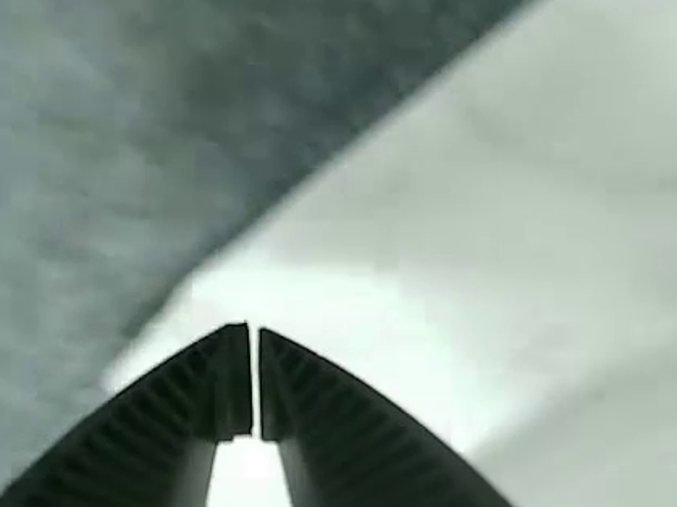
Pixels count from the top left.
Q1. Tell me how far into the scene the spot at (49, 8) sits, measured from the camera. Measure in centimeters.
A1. ~15.7 cm

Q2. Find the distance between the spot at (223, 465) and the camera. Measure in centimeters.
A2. ~17.0 cm

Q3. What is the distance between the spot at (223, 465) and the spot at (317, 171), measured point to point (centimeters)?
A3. ~7.2 cm

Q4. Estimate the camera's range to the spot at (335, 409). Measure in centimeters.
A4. ~11.1 cm

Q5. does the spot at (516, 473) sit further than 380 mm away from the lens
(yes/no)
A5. No

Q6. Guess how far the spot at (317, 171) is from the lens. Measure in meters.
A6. ~0.152 m

